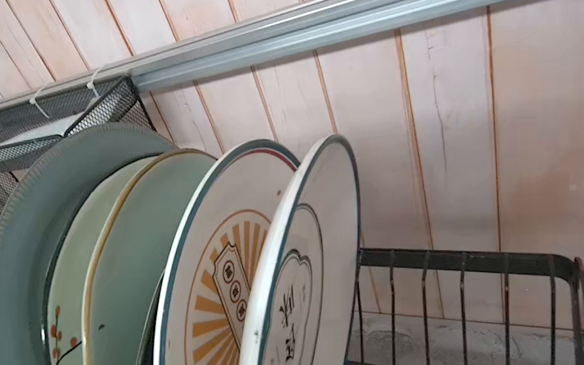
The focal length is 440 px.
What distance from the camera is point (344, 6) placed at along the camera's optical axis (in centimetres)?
36.7

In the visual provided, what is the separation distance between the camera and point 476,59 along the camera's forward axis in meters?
0.408

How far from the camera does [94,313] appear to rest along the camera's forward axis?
0.191m

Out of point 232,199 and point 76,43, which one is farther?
point 76,43

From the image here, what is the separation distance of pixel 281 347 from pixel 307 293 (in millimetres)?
38

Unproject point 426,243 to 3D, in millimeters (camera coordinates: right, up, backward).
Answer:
(148, -69, -536)

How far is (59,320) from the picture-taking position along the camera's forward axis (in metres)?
0.201

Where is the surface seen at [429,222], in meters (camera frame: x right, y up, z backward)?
(0.145, -0.044, -0.517)

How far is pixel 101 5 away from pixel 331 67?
0.852ft

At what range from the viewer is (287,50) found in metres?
0.394

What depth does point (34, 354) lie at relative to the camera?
0.661 ft

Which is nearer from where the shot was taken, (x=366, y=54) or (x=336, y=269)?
(x=336, y=269)

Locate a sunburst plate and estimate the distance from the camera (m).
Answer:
(214, 312), 0.220 m

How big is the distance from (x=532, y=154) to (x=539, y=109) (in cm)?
4.3

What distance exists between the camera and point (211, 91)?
49.8cm

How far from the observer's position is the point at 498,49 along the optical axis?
399 millimetres

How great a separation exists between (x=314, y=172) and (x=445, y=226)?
34.4cm
